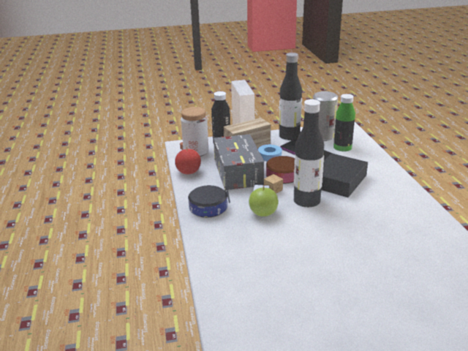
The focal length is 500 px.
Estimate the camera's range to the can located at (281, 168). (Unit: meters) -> 1.17
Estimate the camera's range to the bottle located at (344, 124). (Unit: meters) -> 1.28
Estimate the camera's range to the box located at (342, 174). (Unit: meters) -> 1.14
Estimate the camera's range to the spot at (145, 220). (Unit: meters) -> 2.23
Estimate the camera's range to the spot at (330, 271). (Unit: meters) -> 0.91
